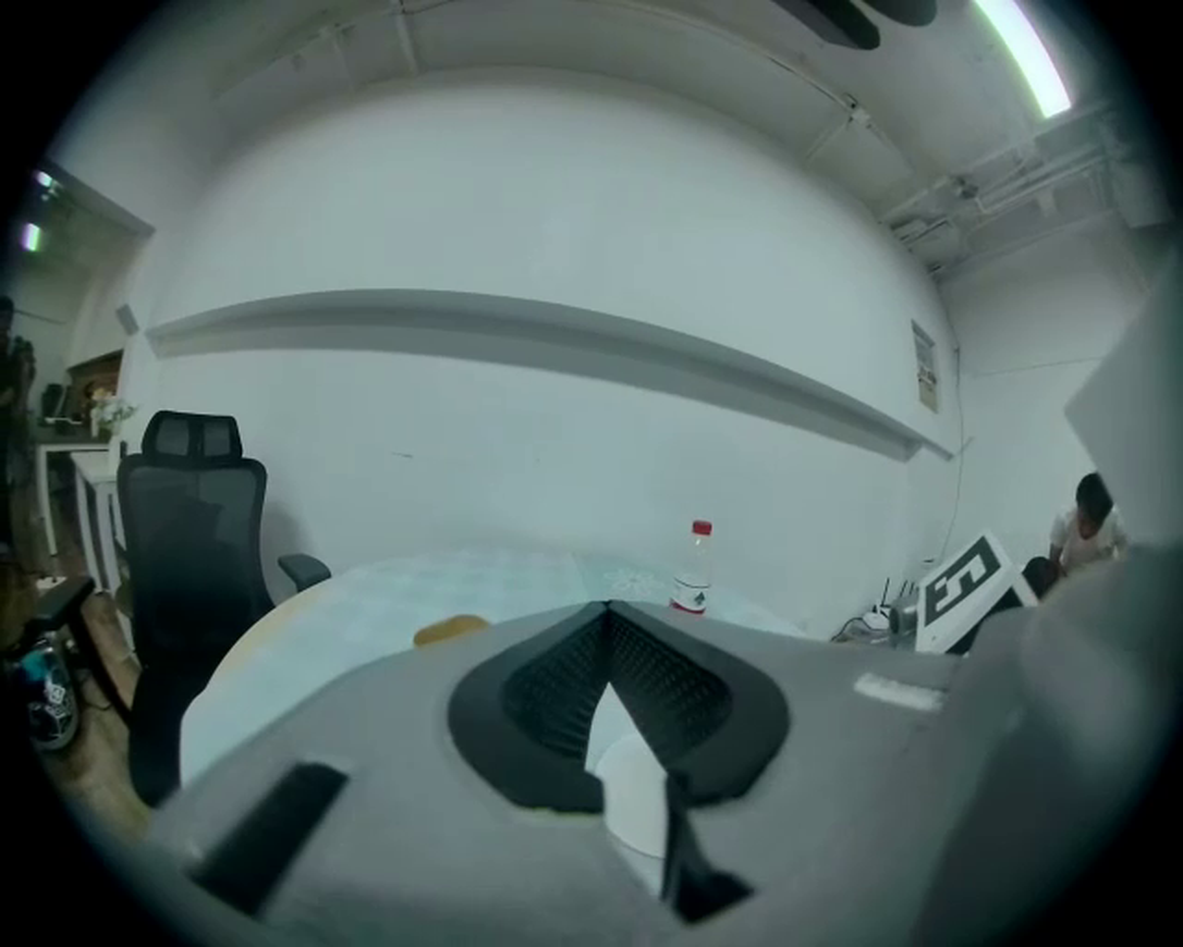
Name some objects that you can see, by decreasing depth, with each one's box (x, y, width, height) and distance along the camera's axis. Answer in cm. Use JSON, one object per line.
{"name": "plastic bottle", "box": [671, 520, 42, 94], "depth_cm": 41.8}
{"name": "yellow object", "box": [414, 614, 76, 33], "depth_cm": 36.5}

